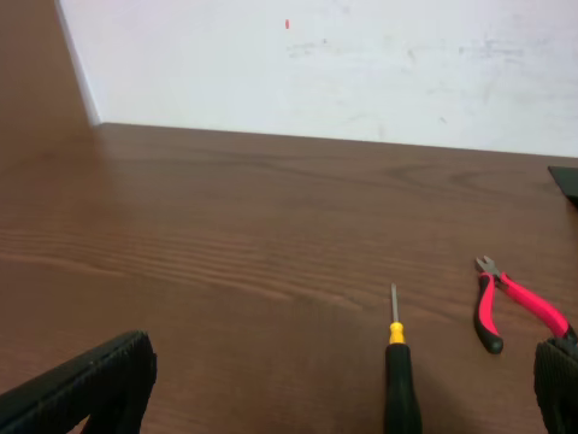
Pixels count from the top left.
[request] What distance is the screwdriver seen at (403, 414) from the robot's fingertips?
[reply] 7 inches
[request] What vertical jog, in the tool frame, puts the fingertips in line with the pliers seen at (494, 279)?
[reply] down 5 inches
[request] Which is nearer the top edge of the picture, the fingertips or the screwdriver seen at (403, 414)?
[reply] the fingertips
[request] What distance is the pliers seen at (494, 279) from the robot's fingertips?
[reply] 11 inches
